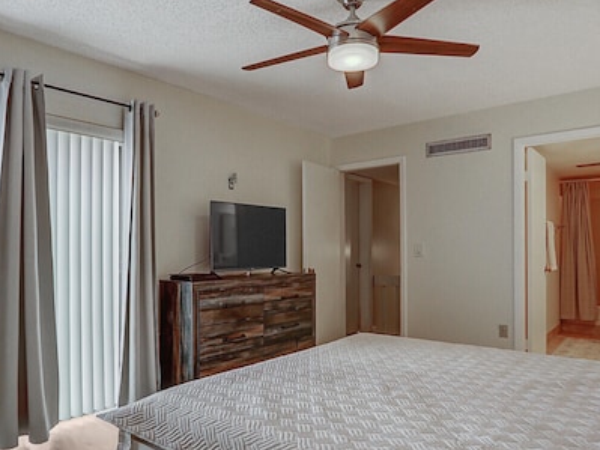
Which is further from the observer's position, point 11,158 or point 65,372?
point 65,372

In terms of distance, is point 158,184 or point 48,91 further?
point 158,184

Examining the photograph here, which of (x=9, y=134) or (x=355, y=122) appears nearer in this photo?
(x=9, y=134)

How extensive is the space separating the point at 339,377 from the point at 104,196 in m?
2.09

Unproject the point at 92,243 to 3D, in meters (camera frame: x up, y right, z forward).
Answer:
(-0.13, -1.45, 3.19)

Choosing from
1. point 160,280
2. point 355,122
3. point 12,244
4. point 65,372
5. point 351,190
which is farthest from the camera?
point 351,190

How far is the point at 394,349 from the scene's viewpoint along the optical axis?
286 centimetres

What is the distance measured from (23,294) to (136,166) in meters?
1.15

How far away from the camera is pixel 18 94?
262 centimetres

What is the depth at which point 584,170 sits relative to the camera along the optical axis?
7045 mm

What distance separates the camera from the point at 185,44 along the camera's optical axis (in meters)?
2.99

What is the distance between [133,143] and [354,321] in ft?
13.5

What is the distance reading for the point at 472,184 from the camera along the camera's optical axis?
462cm

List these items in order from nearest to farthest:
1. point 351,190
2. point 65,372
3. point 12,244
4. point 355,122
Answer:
point 12,244, point 65,372, point 355,122, point 351,190

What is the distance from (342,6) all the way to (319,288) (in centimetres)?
309

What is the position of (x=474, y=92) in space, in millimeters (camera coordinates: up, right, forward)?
(1092, 1418, 4099)

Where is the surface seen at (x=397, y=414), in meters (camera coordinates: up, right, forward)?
(-0.67, 0.34, 1.74)

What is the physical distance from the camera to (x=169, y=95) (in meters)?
3.73

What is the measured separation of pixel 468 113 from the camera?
15.3ft

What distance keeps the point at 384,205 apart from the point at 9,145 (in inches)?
209

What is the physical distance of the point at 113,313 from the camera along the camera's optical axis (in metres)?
3.33

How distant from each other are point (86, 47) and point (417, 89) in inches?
99.2

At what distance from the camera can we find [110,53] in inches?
122
